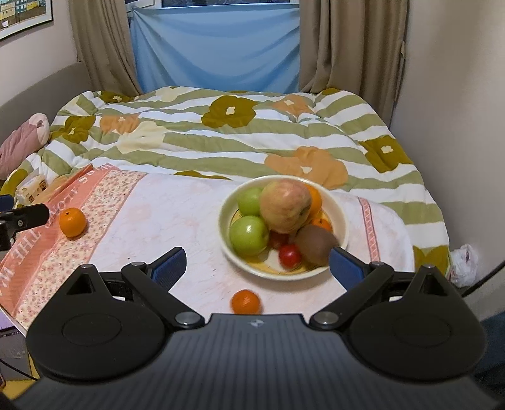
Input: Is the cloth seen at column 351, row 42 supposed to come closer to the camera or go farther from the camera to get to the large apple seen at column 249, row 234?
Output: closer
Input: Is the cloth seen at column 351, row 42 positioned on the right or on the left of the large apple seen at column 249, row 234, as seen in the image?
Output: right
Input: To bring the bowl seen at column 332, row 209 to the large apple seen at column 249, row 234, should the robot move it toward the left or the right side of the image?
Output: left
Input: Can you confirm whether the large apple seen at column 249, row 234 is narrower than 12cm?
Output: Yes
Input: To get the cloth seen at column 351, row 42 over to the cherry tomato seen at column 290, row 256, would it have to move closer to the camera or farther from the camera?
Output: closer
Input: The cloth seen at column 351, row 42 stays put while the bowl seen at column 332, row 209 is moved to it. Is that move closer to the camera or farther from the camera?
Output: farther
